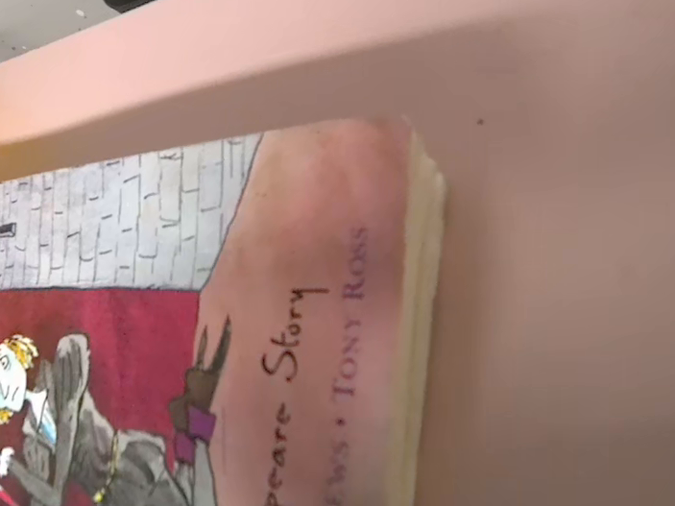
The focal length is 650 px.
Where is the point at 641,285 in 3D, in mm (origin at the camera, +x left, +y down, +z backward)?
(-44, 4, -115)

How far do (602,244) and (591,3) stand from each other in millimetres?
49

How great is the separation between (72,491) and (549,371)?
99 mm

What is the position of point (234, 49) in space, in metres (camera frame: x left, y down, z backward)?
(0.031, -0.056, -0.187)

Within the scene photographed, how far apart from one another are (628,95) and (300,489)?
0.282 ft

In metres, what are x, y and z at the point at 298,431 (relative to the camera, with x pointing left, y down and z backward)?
(0.008, 0.029, -0.116)

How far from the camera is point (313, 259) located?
12.7 cm

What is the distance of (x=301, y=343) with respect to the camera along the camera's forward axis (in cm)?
12.2

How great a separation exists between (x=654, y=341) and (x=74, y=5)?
1.868 ft

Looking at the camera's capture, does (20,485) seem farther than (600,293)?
Yes

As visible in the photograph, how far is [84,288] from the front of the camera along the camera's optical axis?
156 millimetres

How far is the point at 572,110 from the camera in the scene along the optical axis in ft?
0.43

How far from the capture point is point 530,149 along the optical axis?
133mm

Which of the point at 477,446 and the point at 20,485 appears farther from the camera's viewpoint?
the point at 20,485

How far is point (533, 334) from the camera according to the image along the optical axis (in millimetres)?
119

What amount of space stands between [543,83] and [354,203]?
43 mm

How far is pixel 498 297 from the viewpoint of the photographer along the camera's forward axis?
124mm

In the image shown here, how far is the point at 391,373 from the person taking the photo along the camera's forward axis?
11.4 cm

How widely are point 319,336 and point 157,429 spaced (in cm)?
4.0

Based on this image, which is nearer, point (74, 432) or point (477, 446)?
point (477, 446)

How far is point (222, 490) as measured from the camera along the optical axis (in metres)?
0.12
